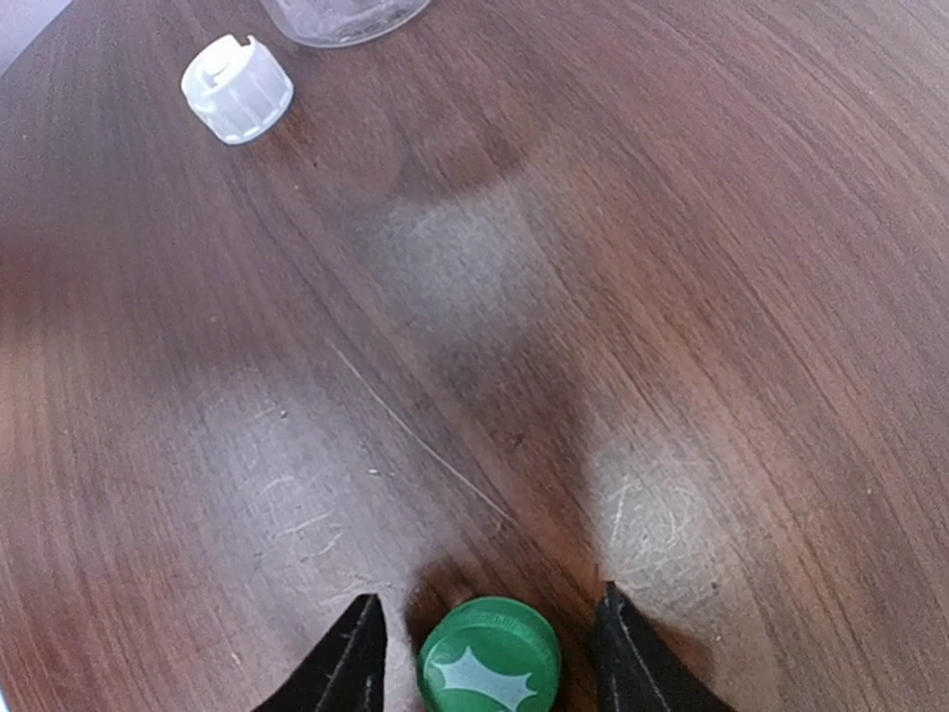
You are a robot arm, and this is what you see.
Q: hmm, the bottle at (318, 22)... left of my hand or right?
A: left
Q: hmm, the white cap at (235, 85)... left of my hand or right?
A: left
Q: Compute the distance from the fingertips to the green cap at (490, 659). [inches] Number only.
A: 0.3
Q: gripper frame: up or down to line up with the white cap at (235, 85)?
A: up
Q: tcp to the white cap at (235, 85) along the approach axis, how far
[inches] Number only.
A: 3.6
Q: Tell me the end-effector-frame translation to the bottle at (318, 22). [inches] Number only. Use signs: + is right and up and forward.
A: [-2.2, 5.2, 4.2]
